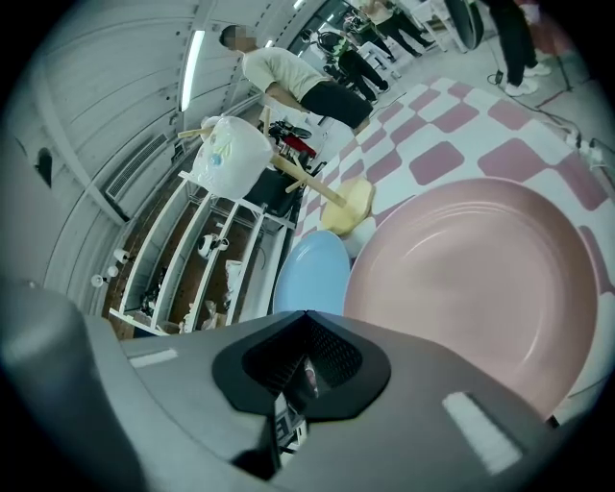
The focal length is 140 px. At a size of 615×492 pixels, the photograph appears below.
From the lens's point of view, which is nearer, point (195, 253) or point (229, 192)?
point (229, 192)

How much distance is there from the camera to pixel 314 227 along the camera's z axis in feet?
1.406

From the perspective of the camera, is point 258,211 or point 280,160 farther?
point 258,211

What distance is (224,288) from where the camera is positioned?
6.281ft

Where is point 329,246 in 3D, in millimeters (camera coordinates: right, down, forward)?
(43, 14, 309)

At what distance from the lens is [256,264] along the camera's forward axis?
2.335 meters

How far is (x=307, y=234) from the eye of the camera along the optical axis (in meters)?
0.452

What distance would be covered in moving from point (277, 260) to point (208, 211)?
1428 millimetres

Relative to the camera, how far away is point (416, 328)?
0.123 m

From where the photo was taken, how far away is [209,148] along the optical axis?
145mm

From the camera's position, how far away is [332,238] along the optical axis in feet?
0.927

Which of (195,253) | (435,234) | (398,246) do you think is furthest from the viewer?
(195,253)

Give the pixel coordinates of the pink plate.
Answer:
(471, 269)

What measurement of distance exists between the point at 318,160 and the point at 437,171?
305.5 centimetres

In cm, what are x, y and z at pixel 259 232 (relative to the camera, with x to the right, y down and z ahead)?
(-89.9, -14.5, 257.5)

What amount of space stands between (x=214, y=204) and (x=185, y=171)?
3.140 ft

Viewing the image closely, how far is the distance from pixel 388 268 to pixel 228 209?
2.732 meters

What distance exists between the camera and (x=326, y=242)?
0.313m
